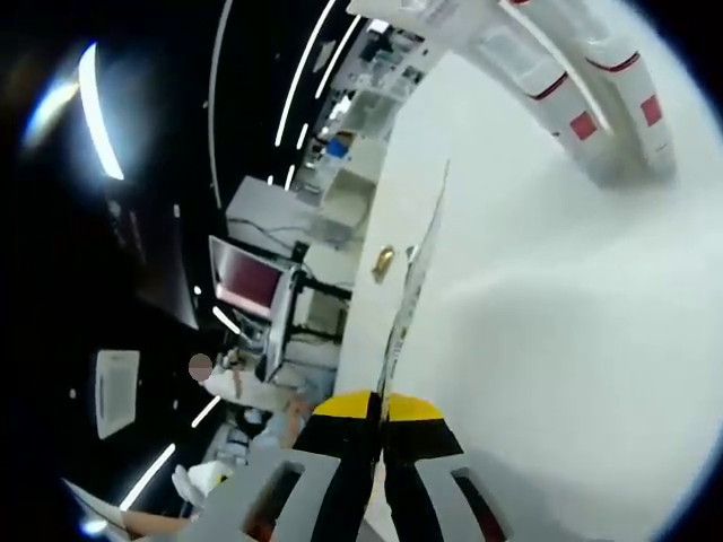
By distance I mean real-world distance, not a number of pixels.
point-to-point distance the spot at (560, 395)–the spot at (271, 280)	65cm.
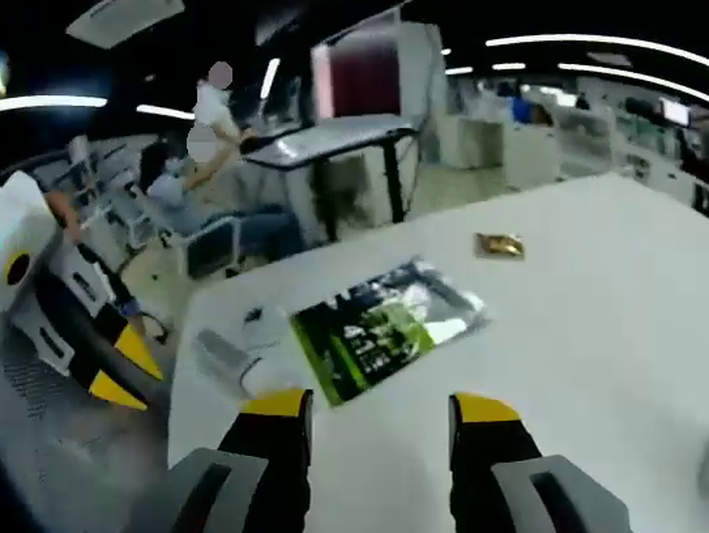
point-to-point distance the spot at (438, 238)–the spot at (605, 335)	24cm.
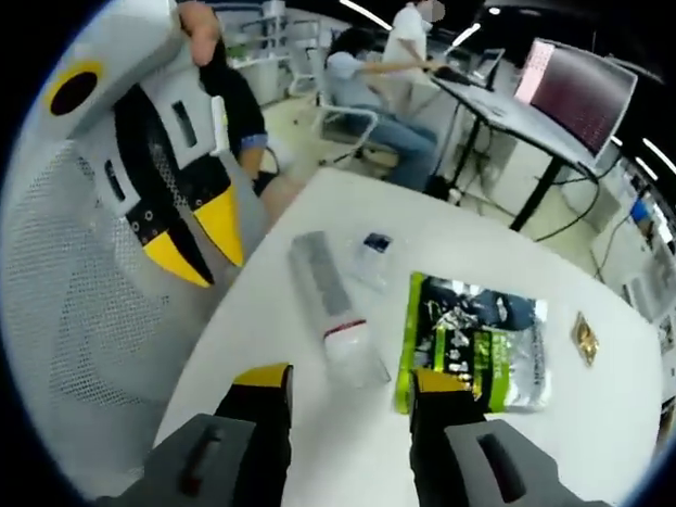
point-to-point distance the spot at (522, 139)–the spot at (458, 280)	23cm.
